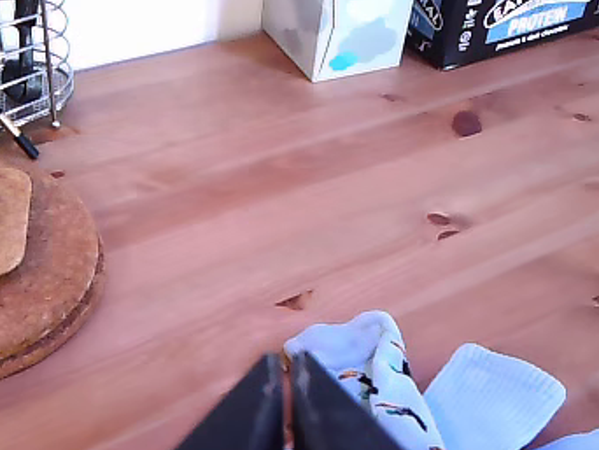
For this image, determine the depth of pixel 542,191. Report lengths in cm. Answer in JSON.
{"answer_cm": 63.9}
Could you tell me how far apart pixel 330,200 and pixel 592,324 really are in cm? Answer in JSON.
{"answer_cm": 20.2}
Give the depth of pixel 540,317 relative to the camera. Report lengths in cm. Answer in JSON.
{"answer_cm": 53.6}
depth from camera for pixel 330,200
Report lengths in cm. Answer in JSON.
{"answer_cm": 60.5}
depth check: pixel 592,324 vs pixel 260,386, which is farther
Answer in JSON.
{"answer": "pixel 592,324"}
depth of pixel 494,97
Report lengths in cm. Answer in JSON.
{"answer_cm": 74.3}
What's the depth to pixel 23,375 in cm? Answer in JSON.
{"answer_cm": 45.7}
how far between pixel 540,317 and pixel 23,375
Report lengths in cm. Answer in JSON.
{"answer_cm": 33.0}
